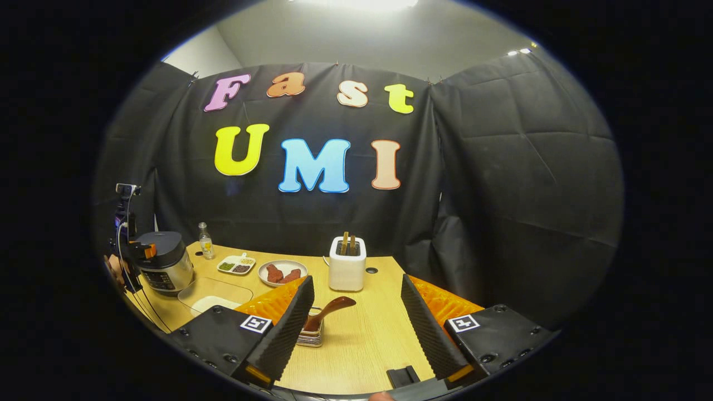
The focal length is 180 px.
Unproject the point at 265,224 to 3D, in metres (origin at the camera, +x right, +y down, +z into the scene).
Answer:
(-0.508, 0.130, 0.892)

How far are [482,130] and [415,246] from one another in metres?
0.872

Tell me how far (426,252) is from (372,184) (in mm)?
586

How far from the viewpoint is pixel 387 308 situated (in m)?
0.467

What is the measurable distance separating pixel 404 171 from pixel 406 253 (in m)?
0.586

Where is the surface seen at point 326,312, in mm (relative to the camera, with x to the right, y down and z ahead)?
(-64, 258, 302)

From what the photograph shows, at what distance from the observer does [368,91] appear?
3.065 feet

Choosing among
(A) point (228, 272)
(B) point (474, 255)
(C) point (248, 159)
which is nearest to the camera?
(A) point (228, 272)

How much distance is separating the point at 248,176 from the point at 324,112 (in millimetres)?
596

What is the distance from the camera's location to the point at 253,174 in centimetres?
83.3

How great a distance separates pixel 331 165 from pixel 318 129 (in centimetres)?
25.2

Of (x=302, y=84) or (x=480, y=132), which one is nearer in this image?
(x=480, y=132)

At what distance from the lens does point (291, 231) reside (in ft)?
3.061

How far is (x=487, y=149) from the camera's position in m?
0.620

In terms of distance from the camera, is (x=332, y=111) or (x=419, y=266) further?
(x=419, y=266)

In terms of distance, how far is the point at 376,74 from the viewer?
0.936 meters

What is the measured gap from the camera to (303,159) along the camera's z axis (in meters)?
0.893

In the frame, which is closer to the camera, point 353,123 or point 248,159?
point 248,159

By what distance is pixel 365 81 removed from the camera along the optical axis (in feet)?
3.035

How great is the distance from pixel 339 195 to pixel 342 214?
11.6 cm

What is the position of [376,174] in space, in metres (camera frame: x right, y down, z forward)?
(0.112, -0.194, 0.996)

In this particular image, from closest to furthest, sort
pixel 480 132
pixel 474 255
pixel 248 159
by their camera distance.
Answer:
1. pixel 480 132
2. pixel 474 255
3. pixel 248 159

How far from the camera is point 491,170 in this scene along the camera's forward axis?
618 mm
